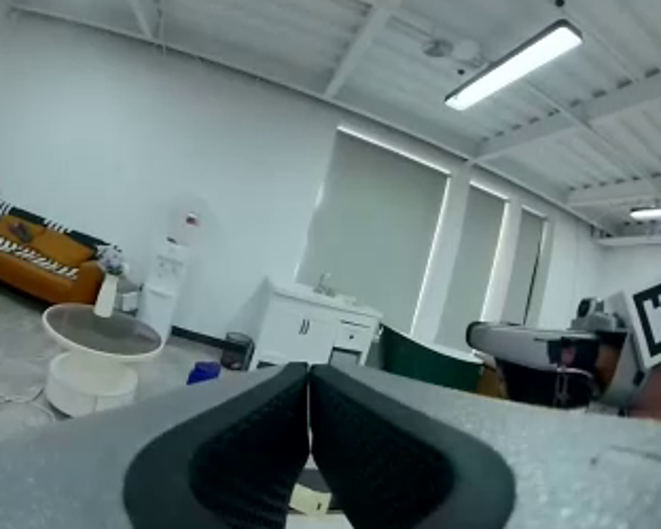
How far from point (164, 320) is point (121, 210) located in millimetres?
1173

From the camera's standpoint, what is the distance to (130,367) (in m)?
1.616

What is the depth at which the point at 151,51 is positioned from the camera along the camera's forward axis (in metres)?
2.592

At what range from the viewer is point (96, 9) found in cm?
219.4

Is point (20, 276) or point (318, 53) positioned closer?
point (20, 276)

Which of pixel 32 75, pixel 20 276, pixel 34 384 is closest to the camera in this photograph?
pixel 34 384

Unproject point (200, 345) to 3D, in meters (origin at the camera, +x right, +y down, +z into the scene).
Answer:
(-1.212, 0.799, 2.897)

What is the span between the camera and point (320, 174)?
129.71 inches

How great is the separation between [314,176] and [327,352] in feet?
5.796

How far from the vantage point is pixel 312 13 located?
2032mm

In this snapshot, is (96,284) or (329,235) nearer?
(96,284)

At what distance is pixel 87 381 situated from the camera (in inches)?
51.37

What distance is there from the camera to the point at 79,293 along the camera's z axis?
205.6 cm

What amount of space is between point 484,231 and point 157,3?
15.103ft

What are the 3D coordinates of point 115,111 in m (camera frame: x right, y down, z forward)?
(-2.177, -1.492, 2.575)

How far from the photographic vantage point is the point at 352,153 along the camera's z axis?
11.170 ft

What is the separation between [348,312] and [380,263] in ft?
3.151

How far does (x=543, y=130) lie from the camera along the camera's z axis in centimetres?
262.0

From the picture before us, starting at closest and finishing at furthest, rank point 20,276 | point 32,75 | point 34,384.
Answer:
point 34,384 → point 20,276 → point 32,75

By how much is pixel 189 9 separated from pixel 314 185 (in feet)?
7.034

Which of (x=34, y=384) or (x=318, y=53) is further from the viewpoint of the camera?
(x=318, y=53)

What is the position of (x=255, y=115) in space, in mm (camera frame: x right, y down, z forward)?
(-773, -1533, 3000)

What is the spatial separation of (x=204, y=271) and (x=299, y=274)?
3.191 feet
